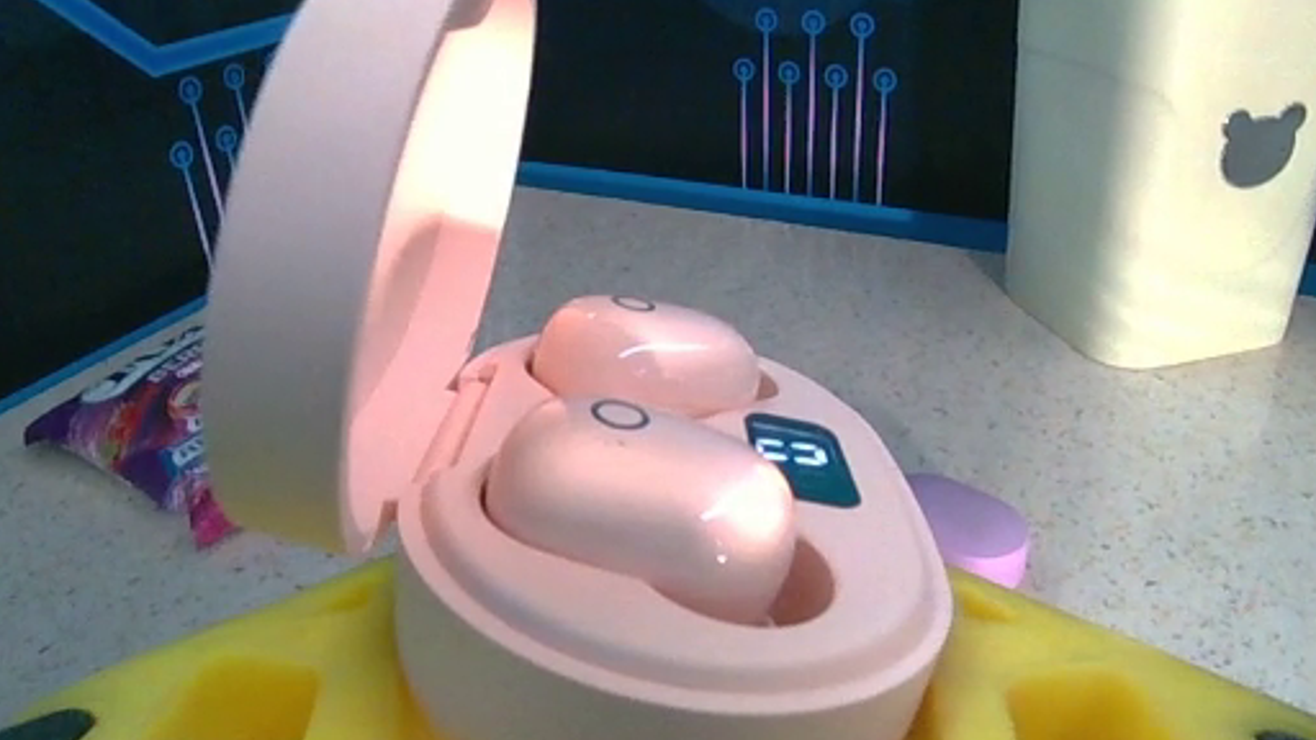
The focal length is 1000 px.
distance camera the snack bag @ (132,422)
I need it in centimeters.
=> ~45.8 centimeters.
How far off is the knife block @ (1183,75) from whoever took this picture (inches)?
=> ~17.7 inches.
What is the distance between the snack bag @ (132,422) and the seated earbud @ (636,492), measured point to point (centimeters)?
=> ~46.5 centimeters.
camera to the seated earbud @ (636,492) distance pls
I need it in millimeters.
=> ~64 millimeters.
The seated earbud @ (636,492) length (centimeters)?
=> ~2.1 centimeters.
